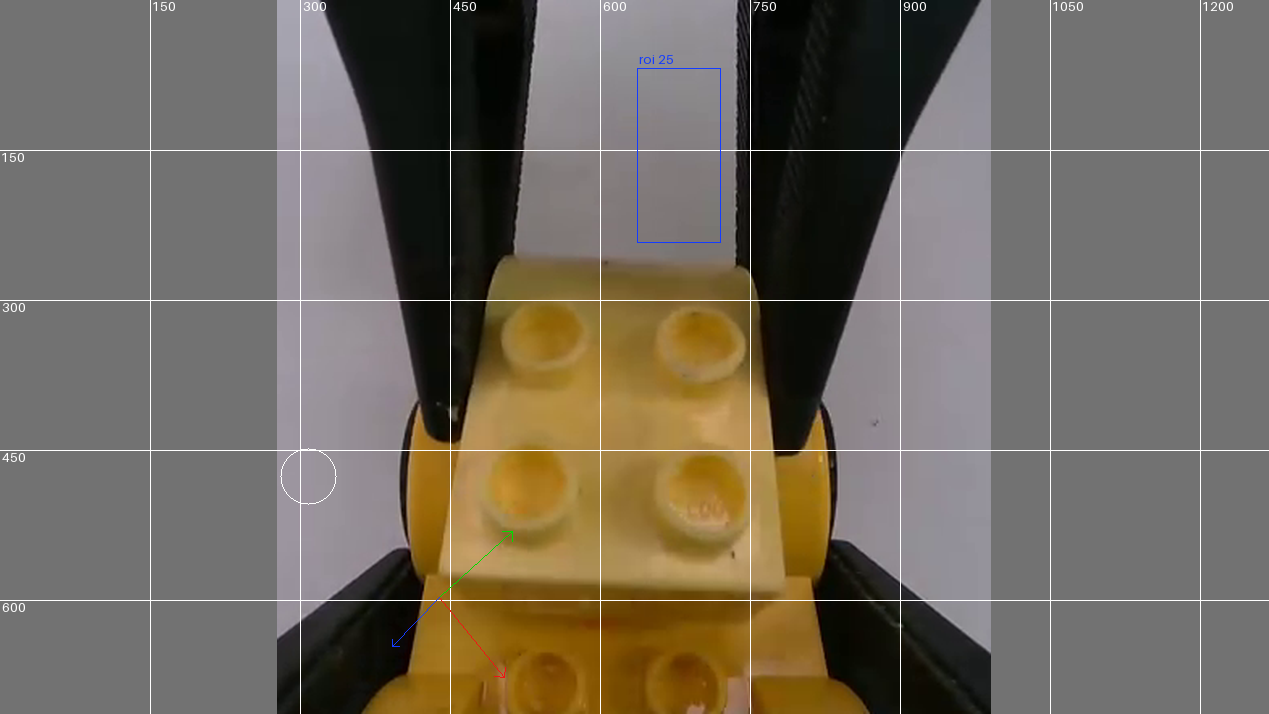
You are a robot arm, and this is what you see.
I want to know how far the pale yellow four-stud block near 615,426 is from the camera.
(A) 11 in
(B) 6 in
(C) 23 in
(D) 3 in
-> D
